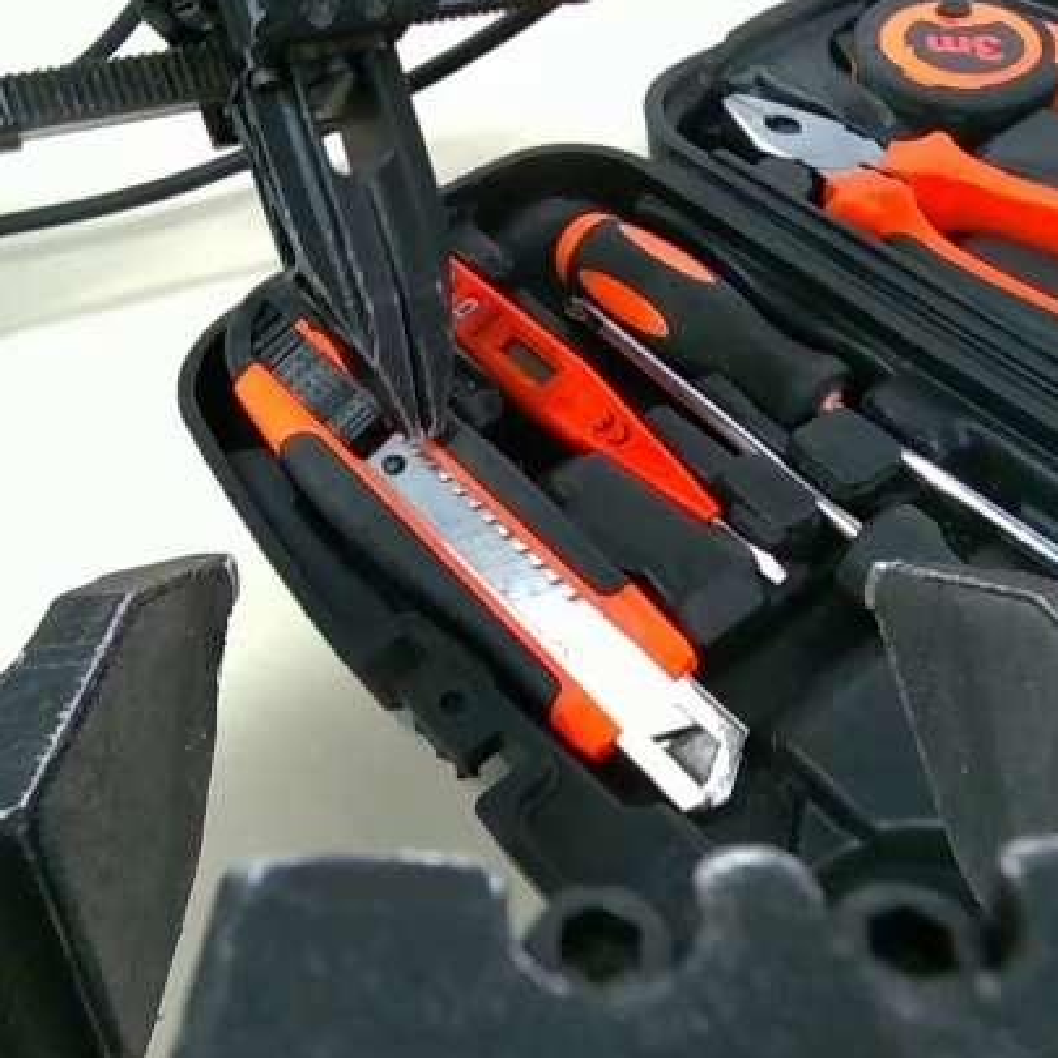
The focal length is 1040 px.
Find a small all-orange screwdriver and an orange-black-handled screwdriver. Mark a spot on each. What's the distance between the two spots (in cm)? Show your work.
Small all-orange screwdriver: pixel (542, 374), depth ≈ 23.9 cm
Orange-black-handled screwdriver: pixel (693, 317), depth ≈ 24.1 cm
Offset across the image ≈ 3.8 cm
Depth offset = 24.1 - 23.9 = 0.2 cm
Distance = √(offset across the image² + depth offset²) = √(3.8² + 0.2²) = 3.8 cm
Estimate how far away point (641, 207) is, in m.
0.269
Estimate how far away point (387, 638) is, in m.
0.197
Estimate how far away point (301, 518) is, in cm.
21.9
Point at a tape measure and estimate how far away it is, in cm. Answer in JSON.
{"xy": [965, 66], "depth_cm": 28.2}
